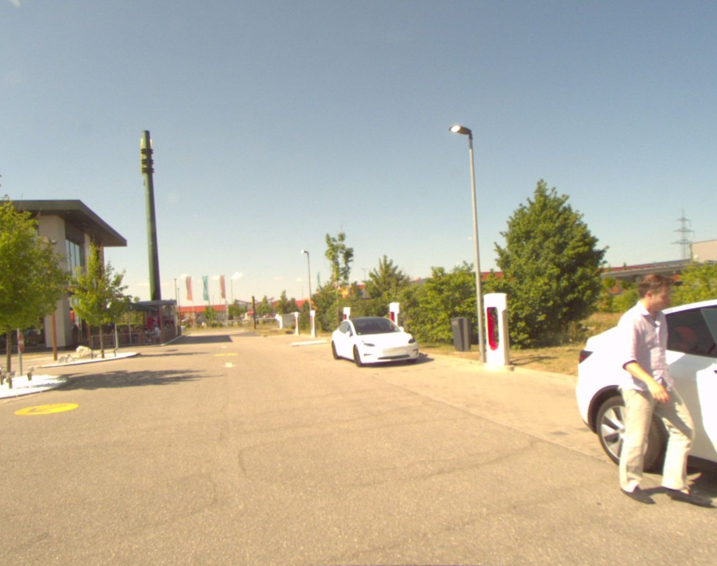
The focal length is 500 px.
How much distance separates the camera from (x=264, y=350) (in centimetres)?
2418

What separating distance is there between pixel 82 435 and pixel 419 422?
5.17 metres

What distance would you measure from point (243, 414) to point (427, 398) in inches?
143

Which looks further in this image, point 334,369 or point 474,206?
point 334,369

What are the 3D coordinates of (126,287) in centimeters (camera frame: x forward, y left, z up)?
(2127, 1025, -22)

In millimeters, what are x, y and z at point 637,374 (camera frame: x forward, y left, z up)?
(3981, -2150, -726)

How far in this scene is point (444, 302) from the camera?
1881cm

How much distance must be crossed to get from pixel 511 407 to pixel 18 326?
36.4 ft

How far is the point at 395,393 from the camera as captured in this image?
10.5 meters

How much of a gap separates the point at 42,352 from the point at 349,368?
2392cm

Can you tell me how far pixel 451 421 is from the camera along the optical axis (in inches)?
303

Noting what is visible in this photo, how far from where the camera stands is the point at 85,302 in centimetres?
2042

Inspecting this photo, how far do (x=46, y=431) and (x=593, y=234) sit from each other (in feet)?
58.9

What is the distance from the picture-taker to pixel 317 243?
2885 centimetres

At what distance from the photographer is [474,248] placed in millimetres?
12945

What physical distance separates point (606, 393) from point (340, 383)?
8.74 meters

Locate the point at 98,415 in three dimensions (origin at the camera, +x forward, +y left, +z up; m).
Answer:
(8.71, 4.80, -2.44)

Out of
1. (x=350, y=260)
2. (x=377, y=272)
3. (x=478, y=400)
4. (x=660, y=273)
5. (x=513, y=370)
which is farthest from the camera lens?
(x=660, y=273)

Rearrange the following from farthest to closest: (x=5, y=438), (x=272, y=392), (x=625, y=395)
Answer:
(x=272, y=392)
(x=5, y=438)
(x=625, y=395)

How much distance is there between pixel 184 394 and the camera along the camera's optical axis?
1089 centimetres

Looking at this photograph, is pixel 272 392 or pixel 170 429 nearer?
pixel 170 429

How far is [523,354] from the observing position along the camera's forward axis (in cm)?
1501

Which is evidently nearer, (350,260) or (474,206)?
(474,206)
